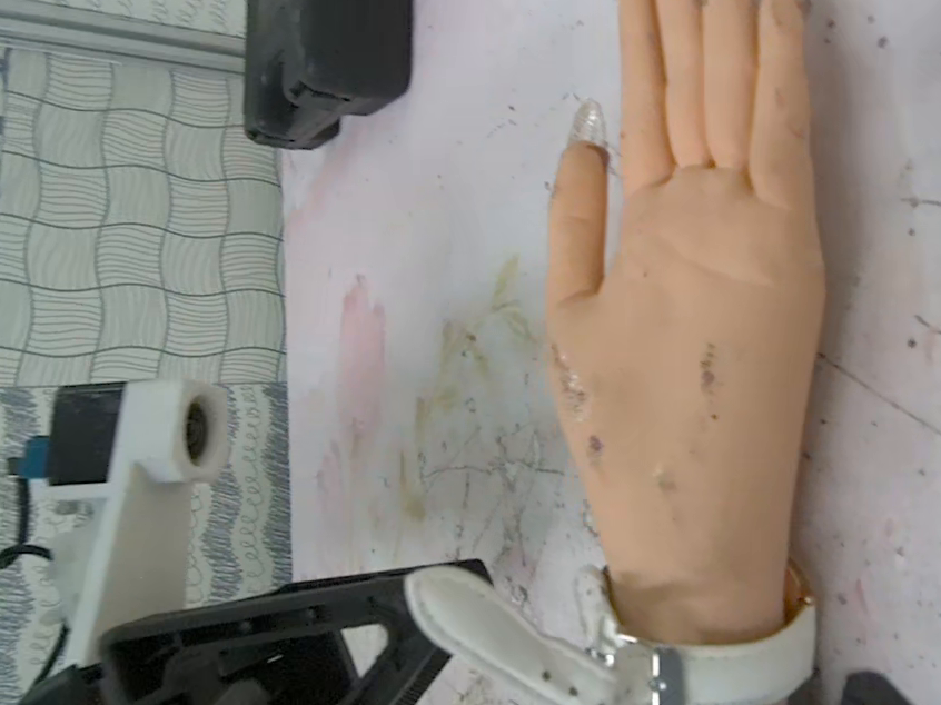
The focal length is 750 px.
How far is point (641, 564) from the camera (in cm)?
17.8
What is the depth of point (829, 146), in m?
0.192
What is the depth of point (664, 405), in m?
0.180
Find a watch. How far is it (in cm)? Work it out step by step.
Location: (626, 676)
Edge pixels: (442, 647), (816, 645)
Size in the image = sqrt((816 - 442)**2 + (647 - 645)**2) = 374 px
Actual size ~ 8.6 cm
Depth = focal length * actual size / size in the image = 750 * 8.6 / 374 = 17.2 cm
